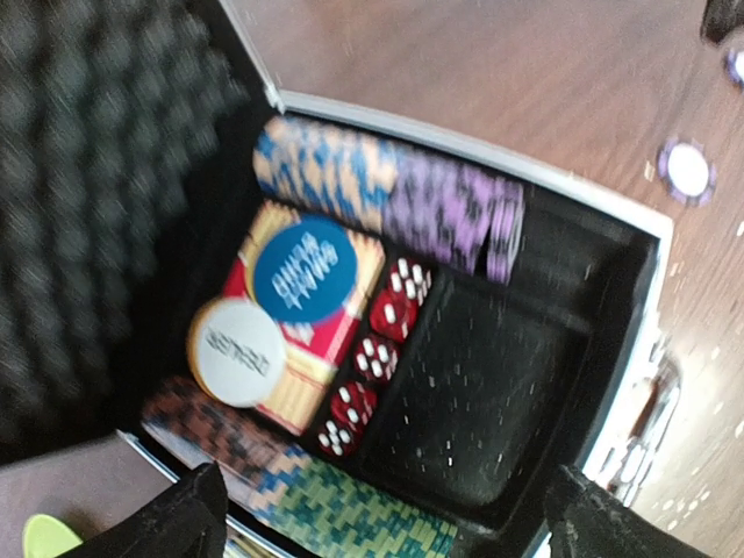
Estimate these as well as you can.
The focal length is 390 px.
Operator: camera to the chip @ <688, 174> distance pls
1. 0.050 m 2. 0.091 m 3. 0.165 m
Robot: 3. 0.165 m
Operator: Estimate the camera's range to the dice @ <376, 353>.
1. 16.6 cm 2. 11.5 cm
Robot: 1. 16.6 cm
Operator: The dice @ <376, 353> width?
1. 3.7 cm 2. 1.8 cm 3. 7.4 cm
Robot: 2. 1.8 cm
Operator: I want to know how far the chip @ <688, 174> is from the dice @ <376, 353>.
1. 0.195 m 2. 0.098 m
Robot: 1. 0.195 m
